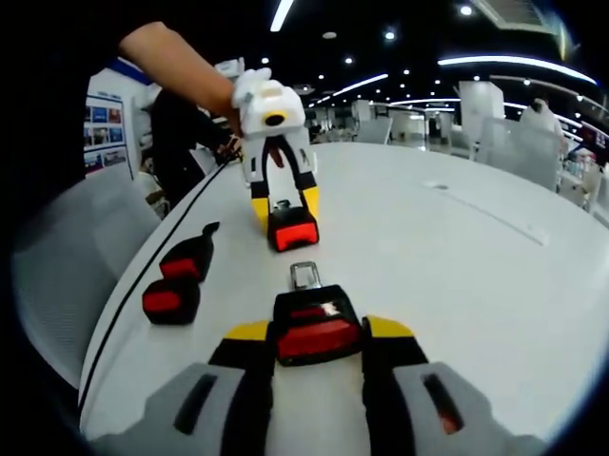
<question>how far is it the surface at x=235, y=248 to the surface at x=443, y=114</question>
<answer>627.7 cm</answer>
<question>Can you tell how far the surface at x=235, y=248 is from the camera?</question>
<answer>23.7 cm</answer>
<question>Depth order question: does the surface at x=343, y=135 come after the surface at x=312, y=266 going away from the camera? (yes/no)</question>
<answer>yes</answer>
